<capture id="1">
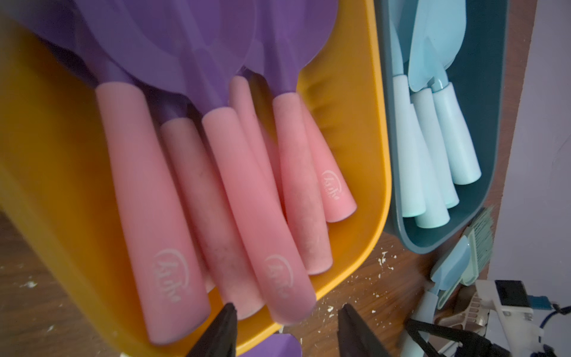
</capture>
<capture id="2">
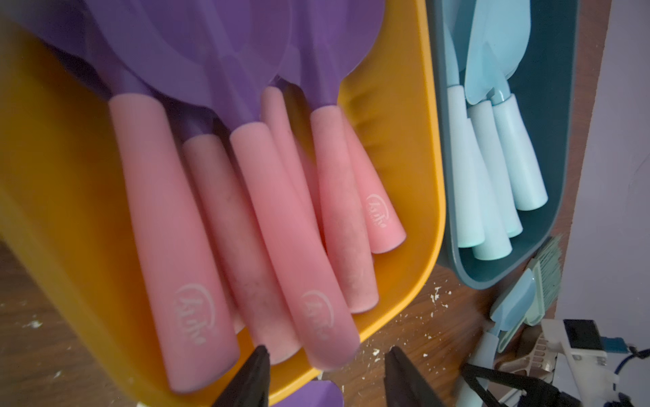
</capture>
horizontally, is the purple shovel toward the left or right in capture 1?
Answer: left
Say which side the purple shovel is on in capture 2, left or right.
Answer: left
